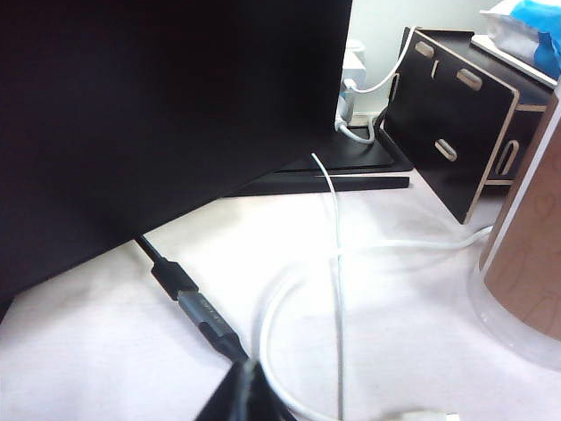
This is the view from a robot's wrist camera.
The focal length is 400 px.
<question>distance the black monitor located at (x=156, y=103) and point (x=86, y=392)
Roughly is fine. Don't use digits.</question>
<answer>Sixteen centimetres.</answer>
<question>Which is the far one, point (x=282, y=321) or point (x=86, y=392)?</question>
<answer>Point (x=282, y=321).</answer>
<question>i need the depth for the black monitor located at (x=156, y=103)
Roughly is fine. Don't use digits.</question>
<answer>Twenty-one centimetres.</answer>
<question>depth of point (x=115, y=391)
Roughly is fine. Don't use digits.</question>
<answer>Twenty-two centimetres.</answer>
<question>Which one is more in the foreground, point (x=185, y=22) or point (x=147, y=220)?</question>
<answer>Point (x=185, y=22).</answer>
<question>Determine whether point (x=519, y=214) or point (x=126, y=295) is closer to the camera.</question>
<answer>Point (x=519, y=214).</answer>
